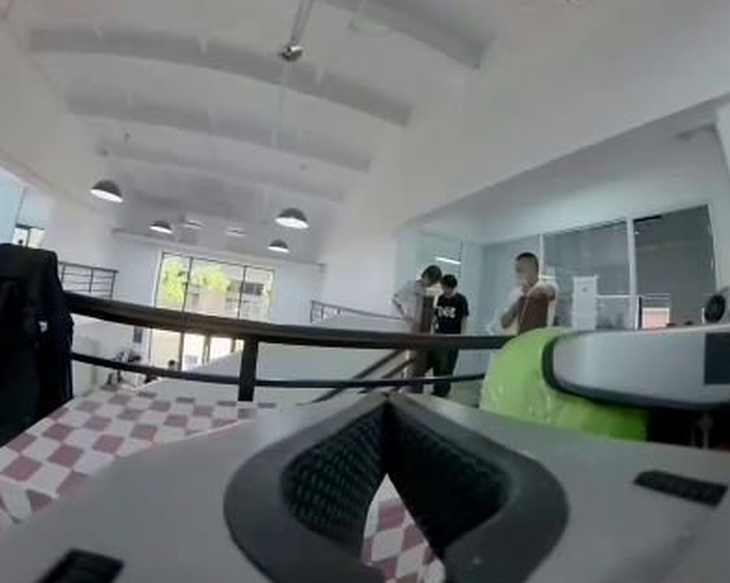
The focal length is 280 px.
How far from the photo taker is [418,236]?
4211 millimetres

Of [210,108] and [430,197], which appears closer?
[430,197]

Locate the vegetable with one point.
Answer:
(517, 379)

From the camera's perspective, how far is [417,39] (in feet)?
6.345

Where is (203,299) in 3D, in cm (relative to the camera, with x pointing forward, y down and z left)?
(657.6, 26.7, 402.7)

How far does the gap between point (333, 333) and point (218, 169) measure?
17.683ft

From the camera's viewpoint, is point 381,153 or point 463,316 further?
point 381,153

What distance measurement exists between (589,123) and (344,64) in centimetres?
272.3

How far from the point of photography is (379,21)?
179.0 cm

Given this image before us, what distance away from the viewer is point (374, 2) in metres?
1.715

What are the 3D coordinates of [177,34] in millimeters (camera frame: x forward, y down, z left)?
(2149, -2893, 2262)

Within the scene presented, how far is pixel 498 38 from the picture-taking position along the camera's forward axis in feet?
6.120

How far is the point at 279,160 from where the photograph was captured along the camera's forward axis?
188.33 inches

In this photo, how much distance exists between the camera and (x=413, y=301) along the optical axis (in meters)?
3.382

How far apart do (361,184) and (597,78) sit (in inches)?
176.46

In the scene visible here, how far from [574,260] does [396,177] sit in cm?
280.3

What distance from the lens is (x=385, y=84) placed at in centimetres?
293.5

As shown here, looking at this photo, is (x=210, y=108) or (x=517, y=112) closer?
(x=517, y=112)
